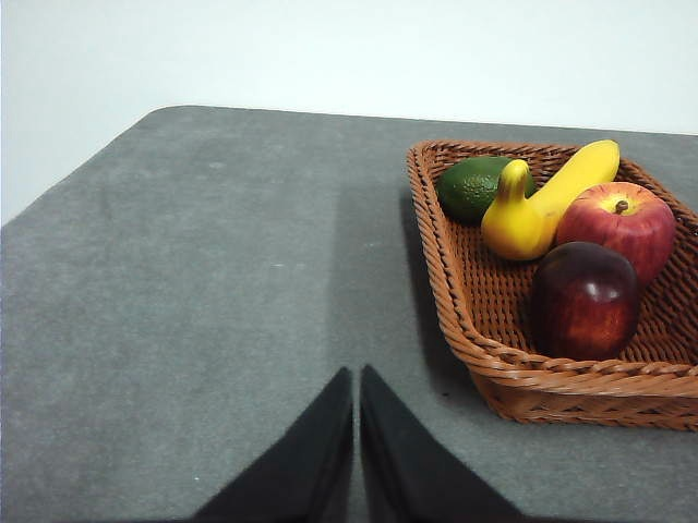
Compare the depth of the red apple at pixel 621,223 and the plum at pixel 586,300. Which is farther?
the red apple
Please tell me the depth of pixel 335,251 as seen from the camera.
39.5cm
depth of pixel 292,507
6.9cm
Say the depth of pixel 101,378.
27.0cm
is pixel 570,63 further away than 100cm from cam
no
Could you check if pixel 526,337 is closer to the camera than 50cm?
yes
